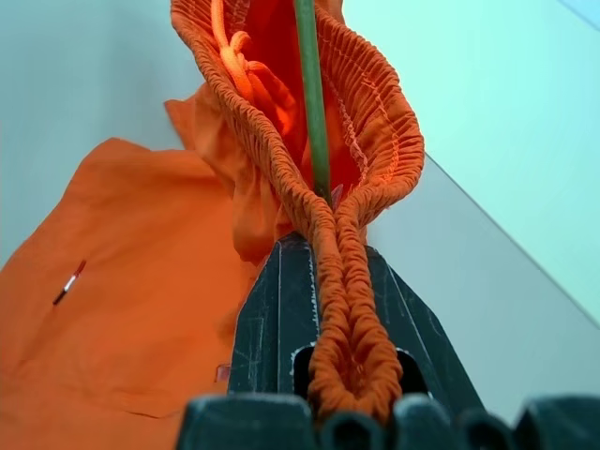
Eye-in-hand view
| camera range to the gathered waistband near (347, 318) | 62 millimetres |
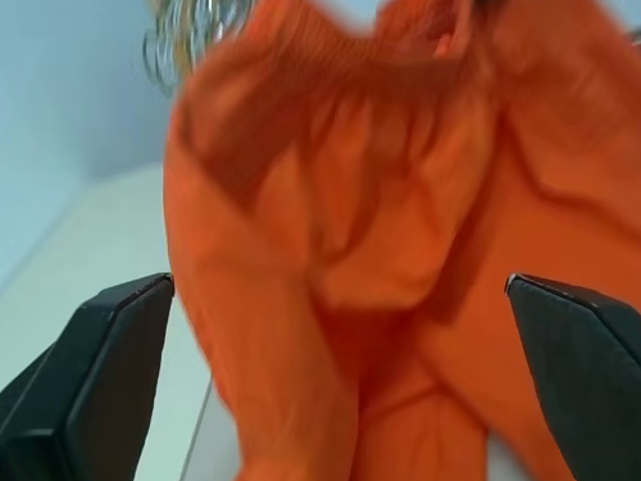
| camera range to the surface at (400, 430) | 290 millimetres |
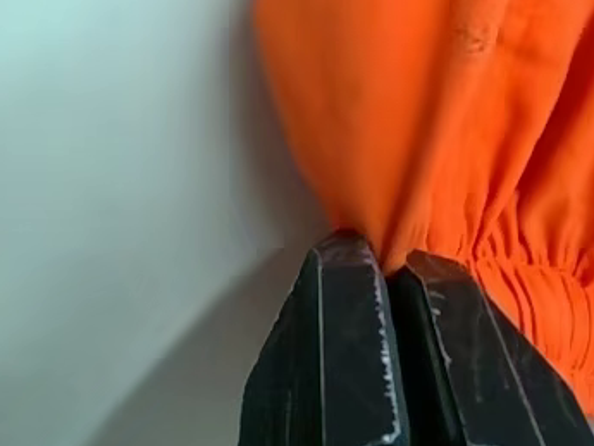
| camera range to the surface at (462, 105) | 92 millimetres |
